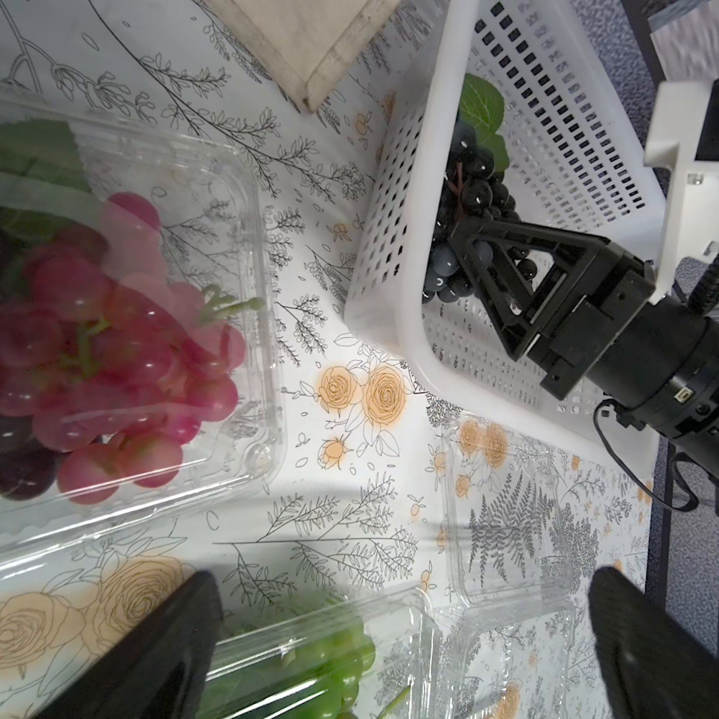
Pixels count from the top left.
To line the gripper up with the white basket at x=579, y=181, it should move 0.171 m right and 0.054 m up.
To line the gripper up with the leaf at x=483, y=103, it should move 0.055 m right and 0.107 m up.
Measured along the approach axis, the fingertips are short of the leaf at x=483, y=103 by 0.242 m.
For the fingertips to be even with the white basket at x=579, y=181, the arm must advance 0.350 m.
